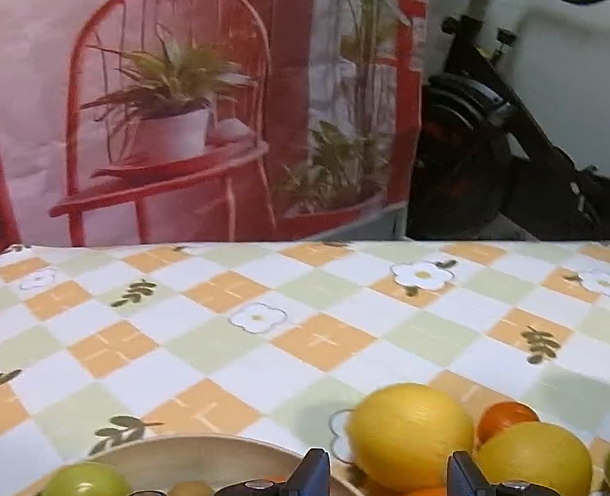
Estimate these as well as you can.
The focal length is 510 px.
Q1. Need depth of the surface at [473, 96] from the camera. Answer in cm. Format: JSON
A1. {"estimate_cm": 130.8}

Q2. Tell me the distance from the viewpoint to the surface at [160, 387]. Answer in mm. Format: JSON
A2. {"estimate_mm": 322}

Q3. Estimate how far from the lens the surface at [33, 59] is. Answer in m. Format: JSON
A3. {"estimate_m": 0.660}

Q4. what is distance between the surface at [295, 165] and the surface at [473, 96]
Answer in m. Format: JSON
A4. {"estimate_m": 0.555}

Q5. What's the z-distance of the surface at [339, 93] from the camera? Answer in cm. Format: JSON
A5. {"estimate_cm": 114.5}

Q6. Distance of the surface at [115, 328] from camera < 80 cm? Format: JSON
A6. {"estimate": true}

